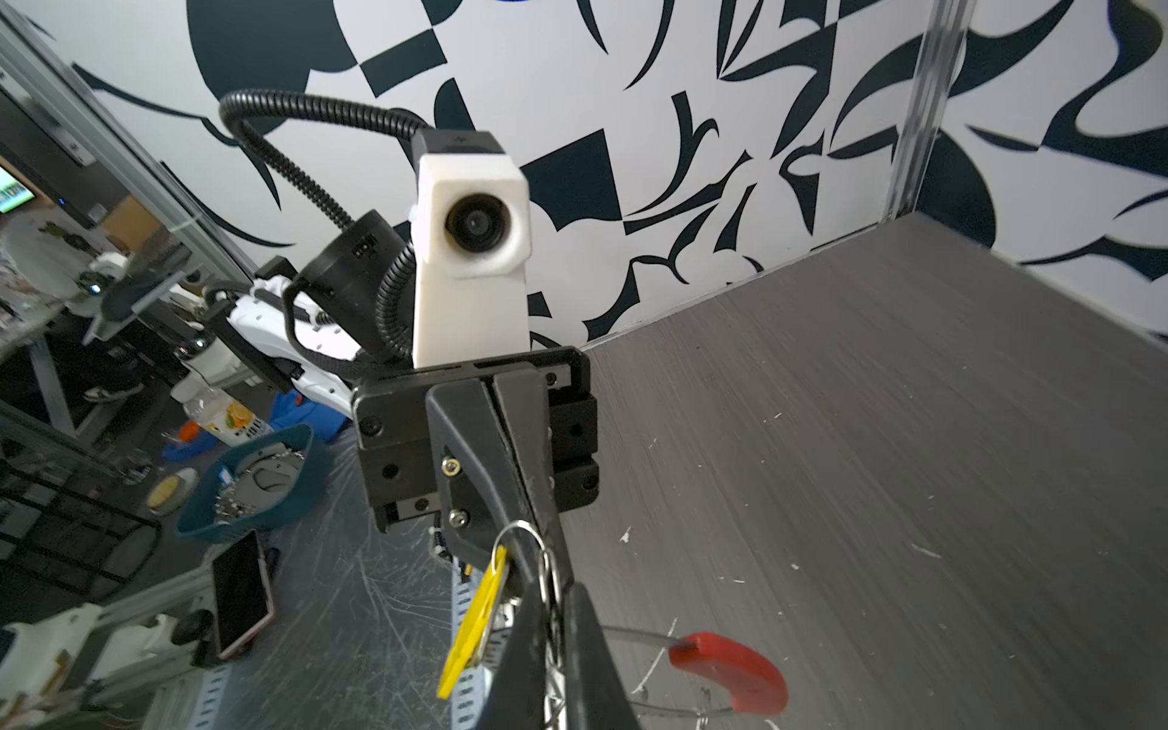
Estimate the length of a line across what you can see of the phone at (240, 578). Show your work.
Actual size ≈ 15.3 cm
Edges: (237, 541), (246, 643)
Size in pixels = sqrt((246 - 237)^2 + (643 - 541)^2) = 102 px
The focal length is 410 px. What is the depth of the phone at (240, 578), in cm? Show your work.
Distance = focal length * actual size / size in pixels = 410 * 15.3 / 102 = 61.5 cm
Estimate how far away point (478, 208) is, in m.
0.128
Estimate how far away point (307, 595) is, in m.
0.585
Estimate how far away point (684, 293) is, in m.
0.778
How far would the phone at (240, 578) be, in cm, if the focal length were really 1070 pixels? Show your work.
Distance = focal length * actual size / size in pixels = 1070 * 15.3 / 102 = 160.5 cm
